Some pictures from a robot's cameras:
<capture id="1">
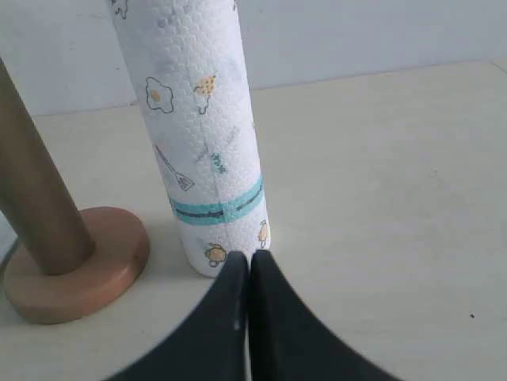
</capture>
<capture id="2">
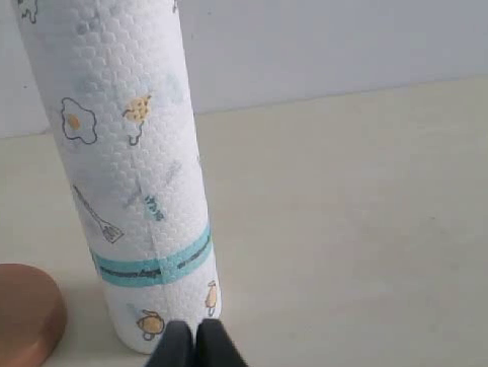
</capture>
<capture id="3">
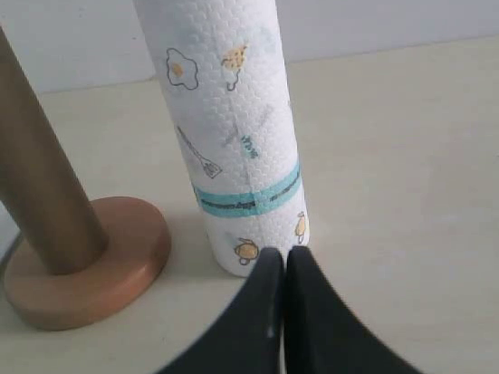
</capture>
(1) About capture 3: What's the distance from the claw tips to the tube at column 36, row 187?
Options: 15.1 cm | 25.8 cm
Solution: 25.8 cm
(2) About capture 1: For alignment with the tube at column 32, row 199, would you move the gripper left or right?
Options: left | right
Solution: left
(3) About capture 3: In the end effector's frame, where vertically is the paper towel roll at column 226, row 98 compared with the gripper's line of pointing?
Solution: Up: 1.4 cm
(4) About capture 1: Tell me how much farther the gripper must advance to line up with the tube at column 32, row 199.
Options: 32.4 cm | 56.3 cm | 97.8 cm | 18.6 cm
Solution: 18.6 cm
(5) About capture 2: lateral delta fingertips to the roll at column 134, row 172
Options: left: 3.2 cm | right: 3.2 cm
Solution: left: 3.2 cm
